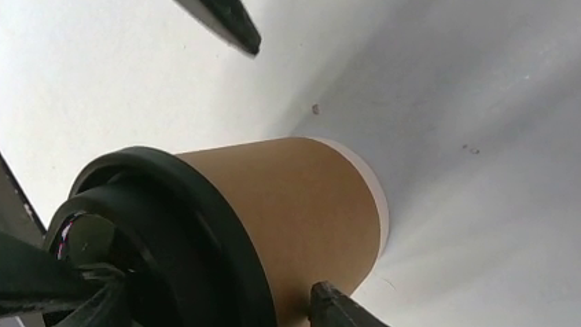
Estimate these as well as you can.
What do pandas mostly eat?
Giant pandas mostly eat bamboo.
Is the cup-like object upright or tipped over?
It's hard to be sure from this tilted camera angle whether it's upright or tipped over.
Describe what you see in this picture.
A brown, cup-like object with a black rim or lid is seen close up against a pale surface. Dark gripper parts reach into the view from the edges. There are shadows and a few small specks on the surface.
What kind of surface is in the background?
A plain whitish surface with a few small marks
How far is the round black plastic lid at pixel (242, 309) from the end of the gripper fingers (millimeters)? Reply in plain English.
The straight-line distance between the gripper tips and the round black plastic lid at pixel (242, 309) is 21 mm.
